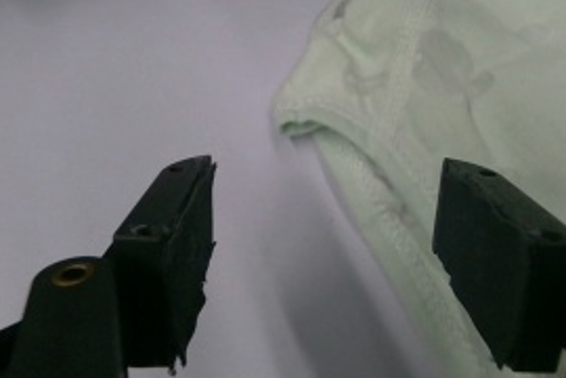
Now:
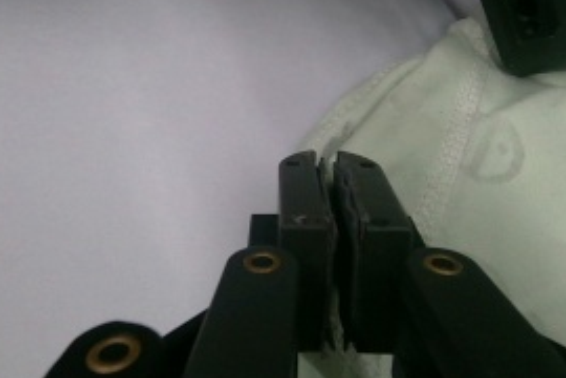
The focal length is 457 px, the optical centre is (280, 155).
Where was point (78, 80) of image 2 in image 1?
[175, 3]
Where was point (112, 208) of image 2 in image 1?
[200, 71]
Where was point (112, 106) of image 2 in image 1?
[197, 14]
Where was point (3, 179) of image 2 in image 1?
[132, 65]
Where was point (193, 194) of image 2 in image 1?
[253, 55]
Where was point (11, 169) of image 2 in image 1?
[137, 59]
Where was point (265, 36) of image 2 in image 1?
out of view
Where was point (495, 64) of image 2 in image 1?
out of view
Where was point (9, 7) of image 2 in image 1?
out of view
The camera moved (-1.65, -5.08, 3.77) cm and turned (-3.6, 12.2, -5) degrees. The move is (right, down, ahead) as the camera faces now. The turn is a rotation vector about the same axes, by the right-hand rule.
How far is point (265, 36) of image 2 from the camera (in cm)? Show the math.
In image 1: out of view, so can't triangulate
Depth by eye ≈ 13.7 cm
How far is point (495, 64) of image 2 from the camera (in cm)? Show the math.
In image 1: out of view, so can't triangulate
Depth by eye ≈ 10.7 cm
